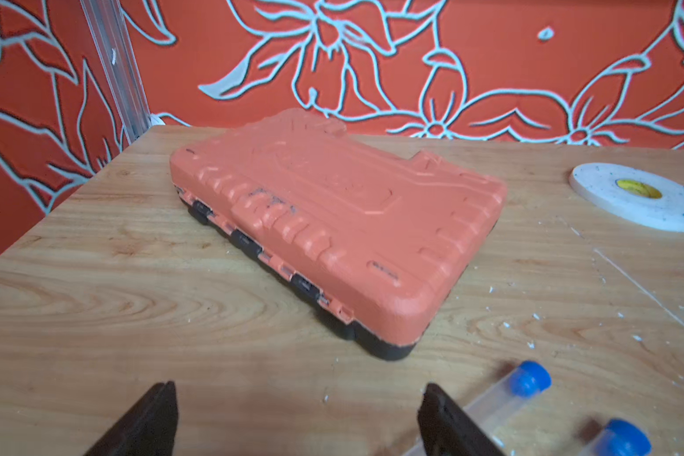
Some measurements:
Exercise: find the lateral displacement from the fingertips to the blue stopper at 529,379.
Estimate: 13.1 cm right.
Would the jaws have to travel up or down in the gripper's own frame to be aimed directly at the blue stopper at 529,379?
It's down.
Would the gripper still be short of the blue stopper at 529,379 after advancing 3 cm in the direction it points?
yes
